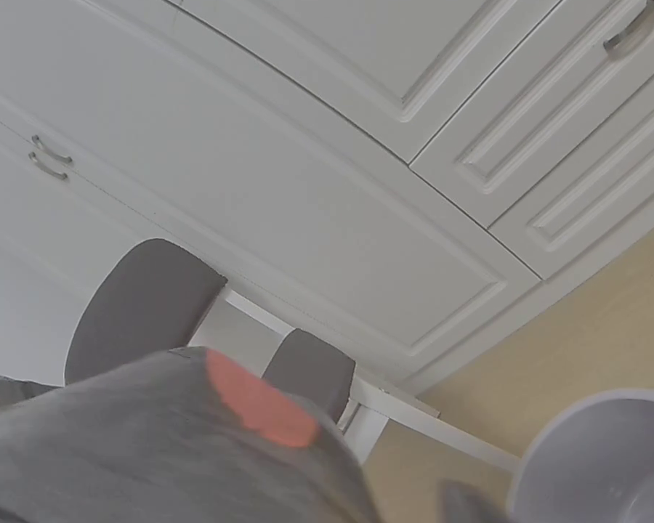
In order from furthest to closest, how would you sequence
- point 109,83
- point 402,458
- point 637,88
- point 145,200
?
point 402,458, point 145,200, point 109,83, point 637,88

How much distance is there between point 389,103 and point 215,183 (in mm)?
339

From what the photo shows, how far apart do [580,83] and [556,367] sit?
505 millimetres

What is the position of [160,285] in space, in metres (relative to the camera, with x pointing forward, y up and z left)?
(0.696, -0.041, 0.317)

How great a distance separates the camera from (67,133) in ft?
2.19

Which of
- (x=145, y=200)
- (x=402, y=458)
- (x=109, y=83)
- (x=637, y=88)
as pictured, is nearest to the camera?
(x=637, y=88)

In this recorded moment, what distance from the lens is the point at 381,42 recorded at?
0.50 m

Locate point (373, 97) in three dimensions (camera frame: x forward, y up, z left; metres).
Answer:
(0.549, 0.249, -0.066)

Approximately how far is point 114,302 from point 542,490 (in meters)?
0.76

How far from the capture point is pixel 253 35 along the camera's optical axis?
523 mm

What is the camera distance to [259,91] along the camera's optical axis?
22.58 inches

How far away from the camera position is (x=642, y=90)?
1.436 ft

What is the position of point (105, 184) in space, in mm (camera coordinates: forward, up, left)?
(723, 160, 455)

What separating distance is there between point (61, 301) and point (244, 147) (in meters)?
0.76

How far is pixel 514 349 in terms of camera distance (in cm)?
75.5

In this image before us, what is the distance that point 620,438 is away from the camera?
0.31 m

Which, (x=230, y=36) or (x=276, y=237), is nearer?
(x=230, y=36)

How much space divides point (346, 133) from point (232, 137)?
0.635 feet

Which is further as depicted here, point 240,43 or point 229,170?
point 229,170

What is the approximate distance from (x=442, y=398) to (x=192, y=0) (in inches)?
37.80

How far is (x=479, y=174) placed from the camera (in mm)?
582

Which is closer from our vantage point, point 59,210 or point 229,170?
point 229,170

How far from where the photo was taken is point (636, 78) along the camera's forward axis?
429 mm
